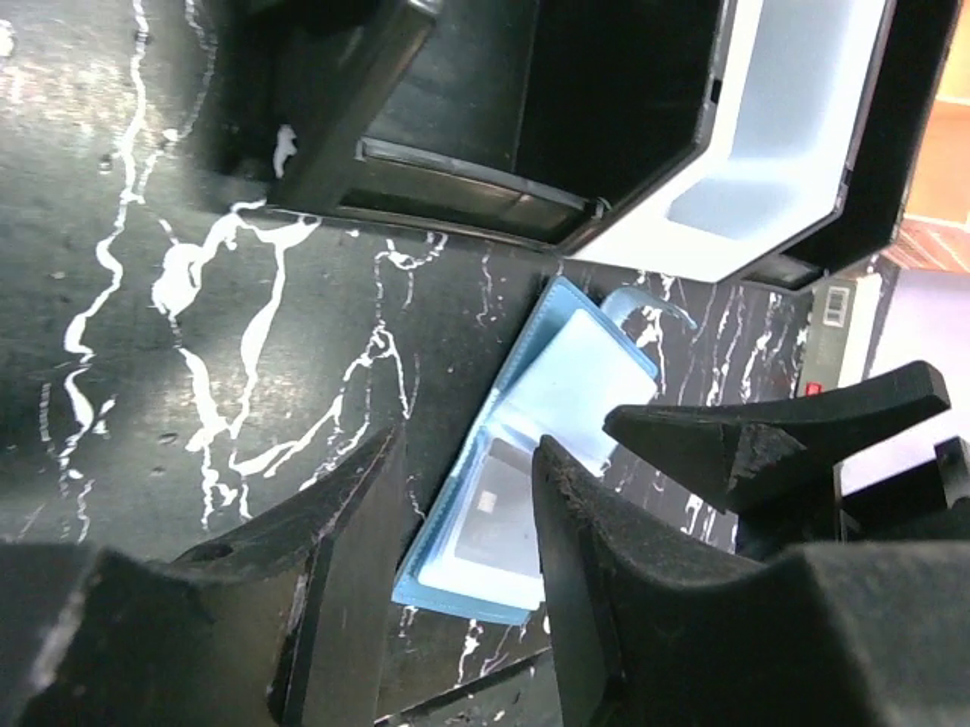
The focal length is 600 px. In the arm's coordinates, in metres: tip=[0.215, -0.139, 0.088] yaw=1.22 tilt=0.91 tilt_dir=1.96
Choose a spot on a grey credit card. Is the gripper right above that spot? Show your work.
Grey credit card: pixel (496, 538)
Going straight down, the gripper lands at: (316, 373)
Offset right in the picture ≈ 0.076 m
Offset up in the picture ≈ -0.094 m
Picture right, in the arm's axes = (cos(yaw), sin(yaw)) = (cos(1.22), sin(1.22)) = (0.344, 0.939)
Picture up, in the arm's axes = (-sin(yaw), cos(yaw)) = (-0.939, 0.344)
Move = offset right × picture right + offset up × picture up = 0.076 × (0.344, 0.939) + (-0.094) × (-0.939, 0.344) = (0.114, 0.039) m
Goal = tip + move = (0.215, -0.139) + (0.114, 0.039) = (0.329, -0.100) m
Distance to move = √(0.114² + 0.039²) = 0.120 m
Lined up (within 0.02 m)? 0.120 ≥ 0.02, so no
